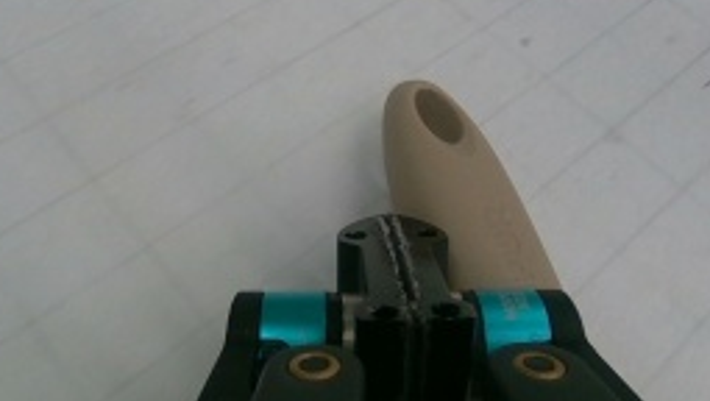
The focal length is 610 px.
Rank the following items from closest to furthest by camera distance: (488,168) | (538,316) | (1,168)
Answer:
(538,316) < (488,168) < (1,168)

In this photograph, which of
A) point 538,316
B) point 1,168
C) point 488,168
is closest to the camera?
point 538,316

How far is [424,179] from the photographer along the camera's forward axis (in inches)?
3.81

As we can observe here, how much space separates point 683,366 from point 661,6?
9.7 cm

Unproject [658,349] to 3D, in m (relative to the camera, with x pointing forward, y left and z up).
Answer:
(0.113, -0.056, -0.028)

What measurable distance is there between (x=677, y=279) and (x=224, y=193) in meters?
0.091

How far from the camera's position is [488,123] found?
0.137 meters

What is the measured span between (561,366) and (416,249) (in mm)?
26

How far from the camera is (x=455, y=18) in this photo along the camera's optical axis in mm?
153

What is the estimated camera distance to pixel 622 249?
12.3 centimetres

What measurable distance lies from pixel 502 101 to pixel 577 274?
4.4 cm

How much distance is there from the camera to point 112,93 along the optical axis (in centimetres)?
13.1

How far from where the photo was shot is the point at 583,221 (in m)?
0.126

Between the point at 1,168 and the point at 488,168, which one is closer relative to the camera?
the point at 488,168

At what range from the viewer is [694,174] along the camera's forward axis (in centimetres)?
13.5

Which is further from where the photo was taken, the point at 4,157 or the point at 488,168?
the point at 4,157

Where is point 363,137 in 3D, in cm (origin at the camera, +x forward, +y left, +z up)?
(13.1, -0.2, 1.3)

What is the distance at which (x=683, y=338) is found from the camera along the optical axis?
0.114 metres

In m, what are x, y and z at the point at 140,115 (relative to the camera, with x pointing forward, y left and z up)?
(0.128, 0.046, 0.018)

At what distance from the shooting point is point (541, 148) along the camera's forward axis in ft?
0.441

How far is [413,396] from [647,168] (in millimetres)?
89

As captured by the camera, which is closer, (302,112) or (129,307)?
(129,307)

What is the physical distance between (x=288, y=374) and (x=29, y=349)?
2.46 inches
